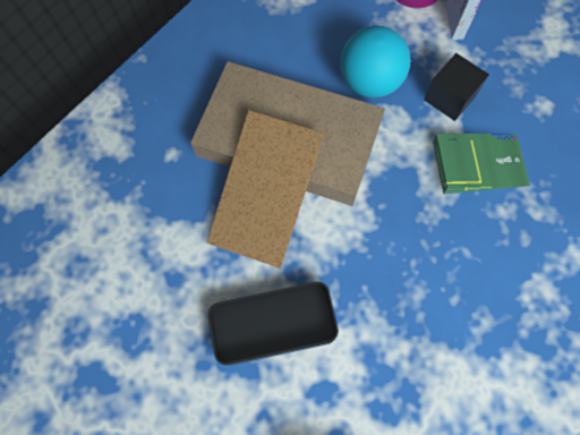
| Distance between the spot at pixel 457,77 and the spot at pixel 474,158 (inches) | 2.6 |
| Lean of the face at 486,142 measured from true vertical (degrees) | 79 |
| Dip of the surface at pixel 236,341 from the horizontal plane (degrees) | 0 |
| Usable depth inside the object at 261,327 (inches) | 0.6 |
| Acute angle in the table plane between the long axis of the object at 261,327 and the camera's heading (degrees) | 81 |
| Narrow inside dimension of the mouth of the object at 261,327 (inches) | 1.6 |
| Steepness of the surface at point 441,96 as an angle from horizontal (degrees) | 90 |
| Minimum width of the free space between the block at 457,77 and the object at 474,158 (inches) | 0.6 |
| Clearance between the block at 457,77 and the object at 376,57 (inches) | 0.8 |
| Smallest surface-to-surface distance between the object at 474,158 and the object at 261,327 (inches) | 4.9 |
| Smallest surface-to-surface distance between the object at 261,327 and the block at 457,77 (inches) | 7.1 |
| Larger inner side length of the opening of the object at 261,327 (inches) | 3.4 |
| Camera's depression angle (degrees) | 72 |
